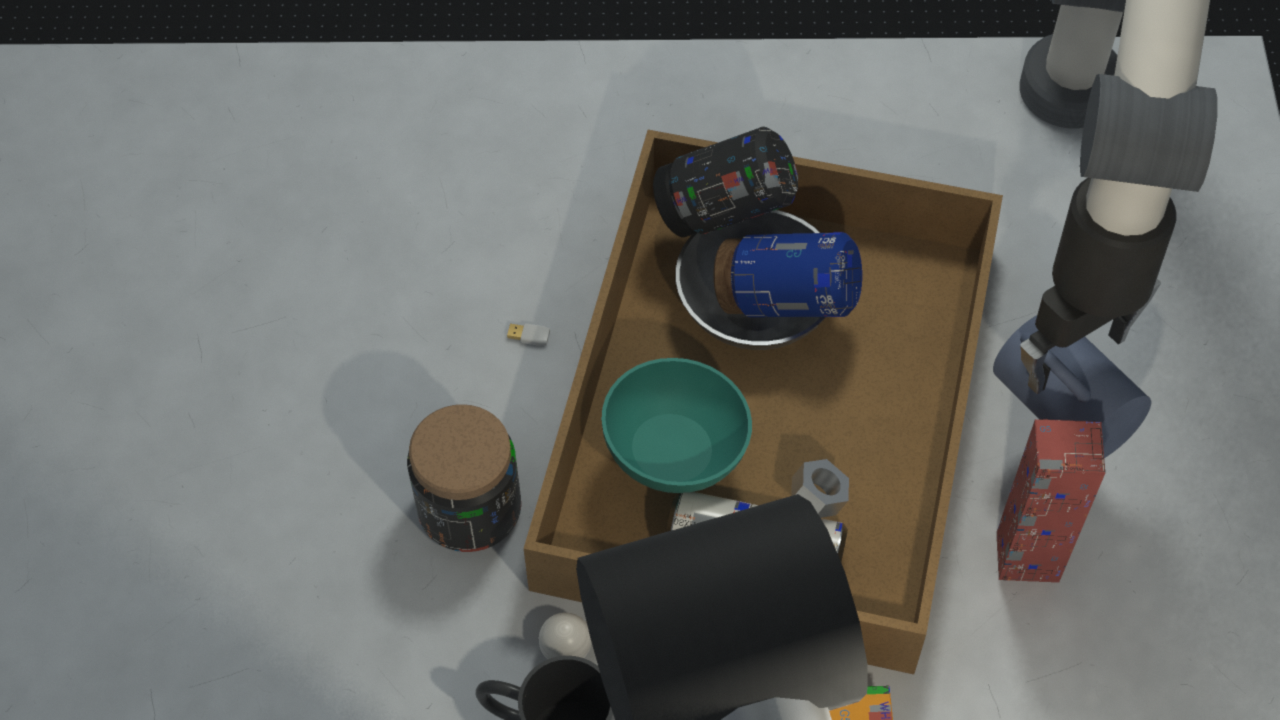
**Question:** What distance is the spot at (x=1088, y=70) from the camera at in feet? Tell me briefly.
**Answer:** The depth is 5.6 feet.

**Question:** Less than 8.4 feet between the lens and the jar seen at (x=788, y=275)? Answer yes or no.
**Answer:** yes

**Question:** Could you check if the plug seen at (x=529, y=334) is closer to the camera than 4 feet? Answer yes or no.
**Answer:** no

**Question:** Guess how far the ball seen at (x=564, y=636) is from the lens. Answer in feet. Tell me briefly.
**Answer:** Close to 4.8 feet.

